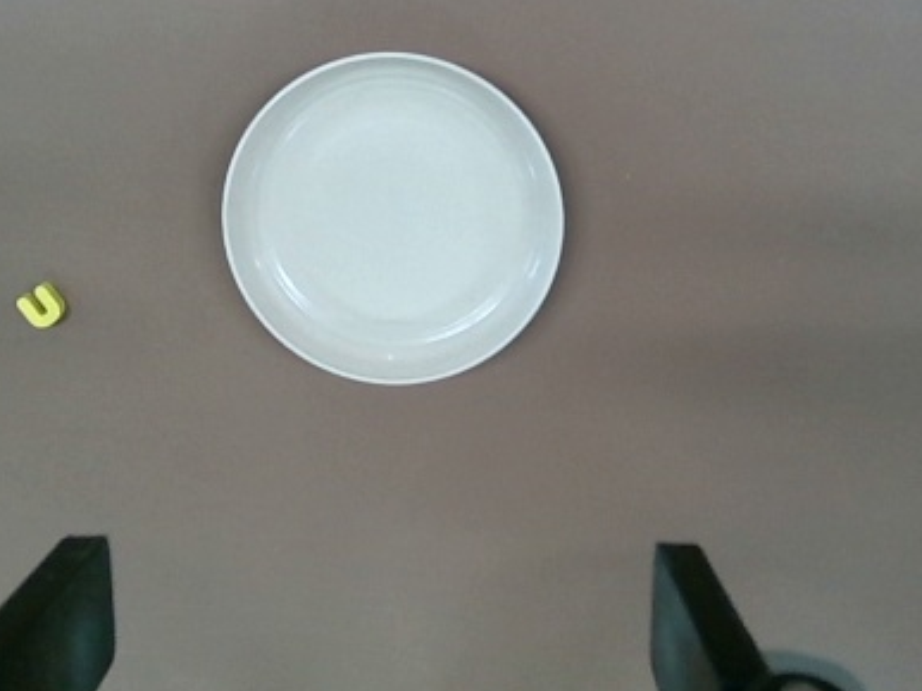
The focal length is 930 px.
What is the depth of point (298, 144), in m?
0.544
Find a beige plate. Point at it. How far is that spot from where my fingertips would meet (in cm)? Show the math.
Where the fingertips would meet: at (390, 563), depth: about 16.4 cm
Beige plate: at (391, 218), depth: about 55.7 cm
Forward = object depth - fingertip depth = 55.7 - 16.4 = 39.3 cm
Right of the fingertips: about -2.5 cm
Down from the fingertips: about -6.6 cm
Distance = sqrt(forward^2 + right^2 + down^2) = sqrt(39.3^2 + (-2.5)^2 + (-6.6)^2) = 39.9 cm
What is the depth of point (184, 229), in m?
0.568
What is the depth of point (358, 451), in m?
0.601
